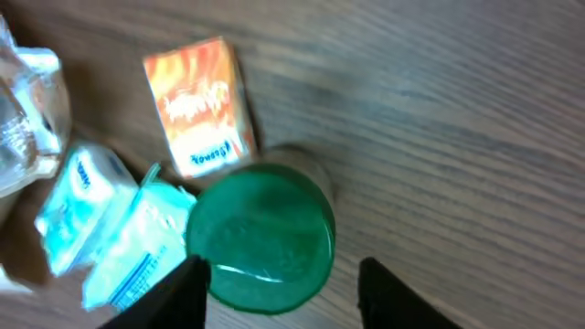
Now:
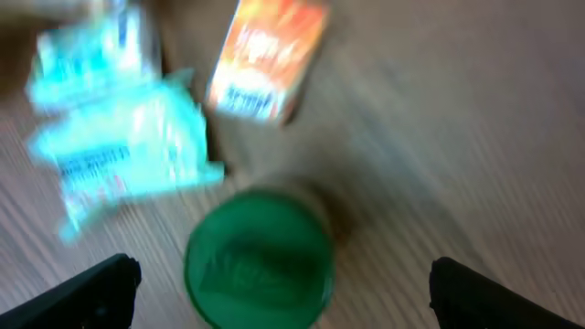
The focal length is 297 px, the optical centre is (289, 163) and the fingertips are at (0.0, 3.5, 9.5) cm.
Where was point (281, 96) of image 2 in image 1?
[235, 134]
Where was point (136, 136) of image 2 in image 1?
[151, 243]
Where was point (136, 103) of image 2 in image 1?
[134, 220]
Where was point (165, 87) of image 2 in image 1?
[146, 190]
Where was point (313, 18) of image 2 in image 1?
[215, 51]
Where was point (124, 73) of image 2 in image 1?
[105, 204]
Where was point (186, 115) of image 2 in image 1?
[177, 201]
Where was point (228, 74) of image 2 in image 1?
[183, 150]
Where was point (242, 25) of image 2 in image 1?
[165, 102]
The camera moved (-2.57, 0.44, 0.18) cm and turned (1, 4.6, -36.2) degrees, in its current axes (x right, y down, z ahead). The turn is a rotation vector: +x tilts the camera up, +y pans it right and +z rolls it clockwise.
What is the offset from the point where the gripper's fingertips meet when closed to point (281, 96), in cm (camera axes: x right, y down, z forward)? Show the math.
Same point in image 1: (235, 134)
Lens distortion: small
Corrected for the turn = (235, 134) rotated by (-1, -4.6, 36.2) degrees = (238, 105)
Parallax in x = 238 - 281 = -43 px
Pixels from centre = 238 - 289 = -51 px
Depth = (focal length × move right - pixels from centre × move ahead) / parallax = (297 × (-2.57) - (-51) × 0.18) / (-43) = (-763.29 - (-9.18)) / (-43) = -754.11 / (-43) = 17.5 cm
Right of the camera = (x - centre x) × depth / focal length = (281 - 289) × 17.5 / 297 = -0.5 cm
Down from the camera = (y - centre y) × depth / focal length = (96 - 163) × 17.5 / 297 = -3.9 cm
Offset = (right, down, depth) - fingertips = (-0.5, -3.9, 17.5) - (0.0, 3.5, 9.5) = (-0.5, -7.4, 8.0) cm
Is that point where the fingertips would close? no
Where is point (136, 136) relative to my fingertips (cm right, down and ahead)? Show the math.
Same point in image 1: (151, 243)
Lens distortion: small
Corrected for the turn = (151, 243) rotated by (-1, -4.6, 36.2) degrees = (98, 143)
Parallax in x = 98 - 136 = -38 px
Pixels from centre = 98 - 289 = -191 px
Depth = (focal length × move right - pixels from centre × move ahead) / parallax = (297 × (-2.57) - (-191) × 0.18) / (-38) = (-763.29 - (-34.38)) / (-38) = -728.91 / (-38) = 19.2 cm
Right of the camera = (x - centre x) × depth / focal length = (136 - 289) × 19.2 / 297 = -9.9 cm
Down from the camera = (y - centre y) × depth / focal length = (136 - 163) × 19.2 / 297 = -1.7 cm
Offset = (right, down, depth) - fingertips = (-9.9, -1.7, 19.2) - (0.0, 3.5, 9.5) = (-9.9, -5.2, 9.7) cm
Is that point where the fingertips would close? no
